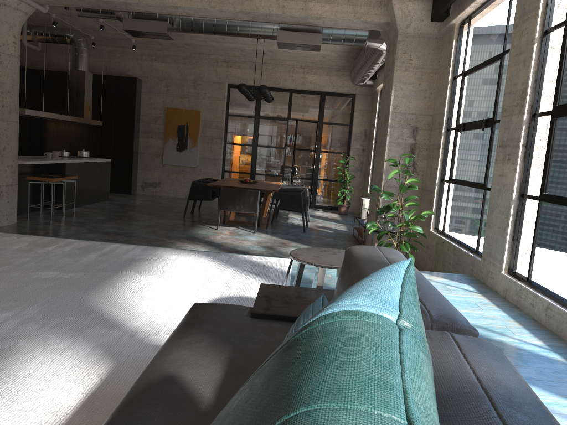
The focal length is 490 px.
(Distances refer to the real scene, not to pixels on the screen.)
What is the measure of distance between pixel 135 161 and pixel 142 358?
11.4 meters

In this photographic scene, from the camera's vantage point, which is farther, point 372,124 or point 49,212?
point 372,124

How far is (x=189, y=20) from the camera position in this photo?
7518mm

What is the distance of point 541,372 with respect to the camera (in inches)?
97.3

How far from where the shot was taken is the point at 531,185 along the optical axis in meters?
3.75

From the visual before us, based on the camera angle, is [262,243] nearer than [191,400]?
No

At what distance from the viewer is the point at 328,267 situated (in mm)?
2310

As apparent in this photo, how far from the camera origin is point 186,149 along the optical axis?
13070 millimetres

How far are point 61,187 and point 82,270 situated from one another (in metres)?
6.33

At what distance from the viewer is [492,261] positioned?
13.7ft

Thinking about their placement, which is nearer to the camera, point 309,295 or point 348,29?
point 309,295

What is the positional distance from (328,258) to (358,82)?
9.53 metres

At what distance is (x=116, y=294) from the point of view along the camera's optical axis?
3118 mm

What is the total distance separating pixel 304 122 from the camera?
41.9 ft

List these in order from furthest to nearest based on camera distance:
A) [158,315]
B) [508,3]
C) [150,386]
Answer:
[508,3]
[158,315]
[150,386]

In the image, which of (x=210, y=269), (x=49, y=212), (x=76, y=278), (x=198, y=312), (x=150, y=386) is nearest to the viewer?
(x=150, y=386)

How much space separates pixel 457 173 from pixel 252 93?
5.58 meters

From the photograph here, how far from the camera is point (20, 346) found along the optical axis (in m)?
2.25

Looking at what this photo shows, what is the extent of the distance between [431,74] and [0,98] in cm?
606

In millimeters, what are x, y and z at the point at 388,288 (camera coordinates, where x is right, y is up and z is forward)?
(151, -109, 701)

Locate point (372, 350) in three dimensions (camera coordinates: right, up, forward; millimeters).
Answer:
(96, -149, 529)

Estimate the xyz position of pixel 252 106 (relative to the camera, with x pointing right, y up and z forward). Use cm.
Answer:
(-84, 284, 1314)

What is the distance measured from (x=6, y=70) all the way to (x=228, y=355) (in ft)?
23.8
